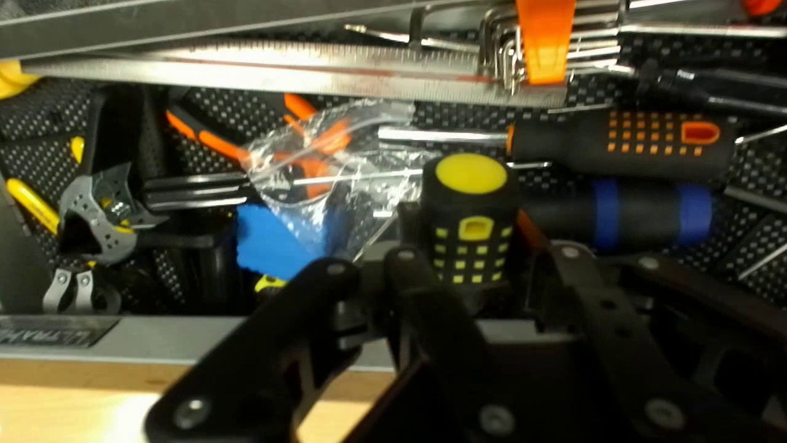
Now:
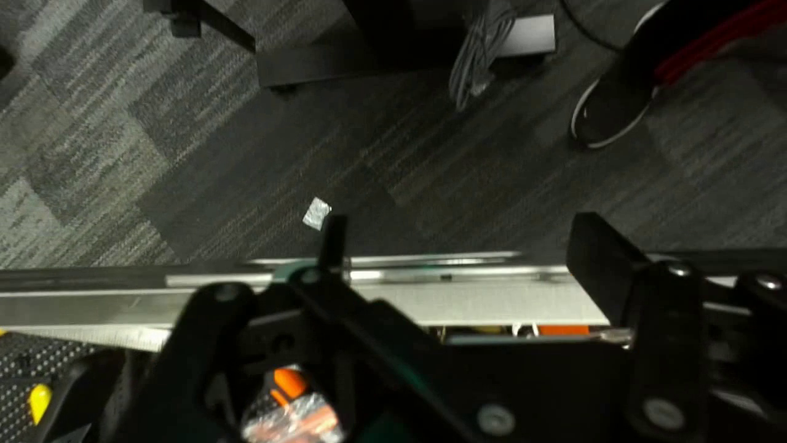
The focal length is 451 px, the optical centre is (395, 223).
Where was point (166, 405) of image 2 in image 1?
on the gripper
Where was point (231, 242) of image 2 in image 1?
hidden
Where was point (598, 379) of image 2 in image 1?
on the gripper
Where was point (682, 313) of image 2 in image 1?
on the gripper
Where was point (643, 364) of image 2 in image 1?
on the gripper
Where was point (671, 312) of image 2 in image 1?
on the gripper
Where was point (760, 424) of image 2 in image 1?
on the gripper
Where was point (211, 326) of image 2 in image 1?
on the gripper
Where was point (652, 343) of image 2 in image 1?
on the gripper
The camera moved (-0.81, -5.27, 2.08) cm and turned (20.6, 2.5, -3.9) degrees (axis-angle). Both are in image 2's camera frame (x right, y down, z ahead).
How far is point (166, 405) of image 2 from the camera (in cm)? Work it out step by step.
Match in image 1: it moves with the camera, so can't triangulate
Estimated depth ≈ 7.5 cm
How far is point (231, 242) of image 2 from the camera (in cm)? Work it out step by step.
Match in image 1: hidden, so can't triangulate
Estimated depth ≈ 106.3 cm
